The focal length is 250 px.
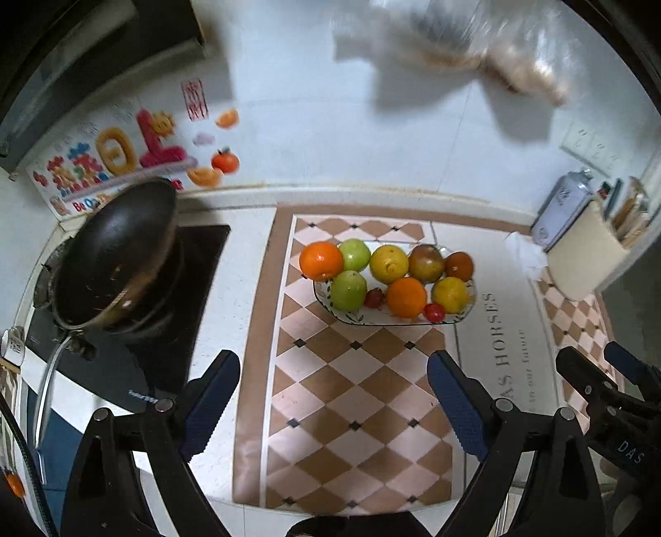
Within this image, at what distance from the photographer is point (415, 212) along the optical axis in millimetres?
516

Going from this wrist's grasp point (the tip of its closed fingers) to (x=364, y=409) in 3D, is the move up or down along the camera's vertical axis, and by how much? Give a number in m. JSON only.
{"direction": "down", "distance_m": 0.141}

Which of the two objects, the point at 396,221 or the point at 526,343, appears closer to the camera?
the point at 526,343

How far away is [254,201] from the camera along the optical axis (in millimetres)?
510

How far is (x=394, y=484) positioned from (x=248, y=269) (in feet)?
1.362

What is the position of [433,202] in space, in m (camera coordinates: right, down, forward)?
(0.218, -0.168, 0.499)

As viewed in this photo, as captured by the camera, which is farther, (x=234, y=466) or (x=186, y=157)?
(x=186, y=157)

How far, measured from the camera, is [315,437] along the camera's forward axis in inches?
11.42

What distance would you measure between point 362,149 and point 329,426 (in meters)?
0.454

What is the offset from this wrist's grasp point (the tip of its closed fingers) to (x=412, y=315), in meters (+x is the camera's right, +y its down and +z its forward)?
(0.115, 0.016, 0.218)

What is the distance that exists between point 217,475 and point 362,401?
0.238m

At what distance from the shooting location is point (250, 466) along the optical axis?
10.27 inches

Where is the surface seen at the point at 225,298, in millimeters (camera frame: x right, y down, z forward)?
(-181, 31, 400)

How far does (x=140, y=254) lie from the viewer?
374 mm

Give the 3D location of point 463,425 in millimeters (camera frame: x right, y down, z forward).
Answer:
(49, 55, 75)

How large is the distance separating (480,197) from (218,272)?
574mm

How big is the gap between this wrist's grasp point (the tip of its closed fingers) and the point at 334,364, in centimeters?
23.2

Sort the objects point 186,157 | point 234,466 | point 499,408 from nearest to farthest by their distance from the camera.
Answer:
point 499,408 → point 234,466 → point 186,157

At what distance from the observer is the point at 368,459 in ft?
0.894

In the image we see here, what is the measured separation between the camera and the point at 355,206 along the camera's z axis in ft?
1.697

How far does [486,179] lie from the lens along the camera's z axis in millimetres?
438

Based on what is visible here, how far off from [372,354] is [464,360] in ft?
0.494

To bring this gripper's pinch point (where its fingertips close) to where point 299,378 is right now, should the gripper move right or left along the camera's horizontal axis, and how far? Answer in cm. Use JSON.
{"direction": "left", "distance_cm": 4.6}

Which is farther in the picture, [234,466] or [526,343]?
[526,343]

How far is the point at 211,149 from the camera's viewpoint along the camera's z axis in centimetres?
40.4

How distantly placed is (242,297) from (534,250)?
64.2cm

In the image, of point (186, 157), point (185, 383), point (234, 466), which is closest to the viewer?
point (234, 466)
